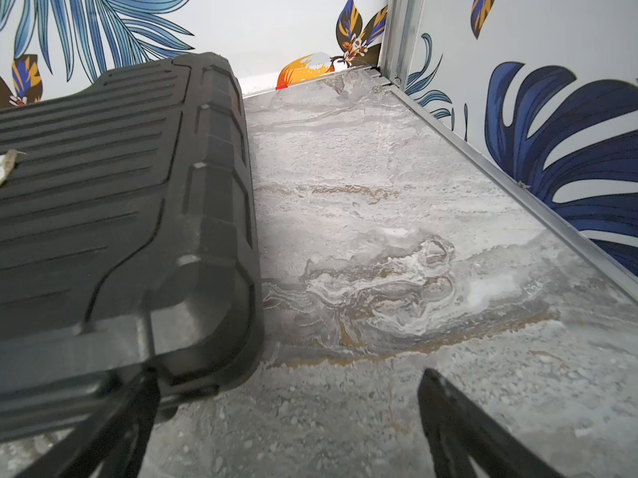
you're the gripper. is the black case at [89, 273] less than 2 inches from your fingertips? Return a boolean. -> False
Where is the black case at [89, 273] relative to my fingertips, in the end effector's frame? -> 3.2 inches to the left, 1.0 inches up, 1.1 inches forward
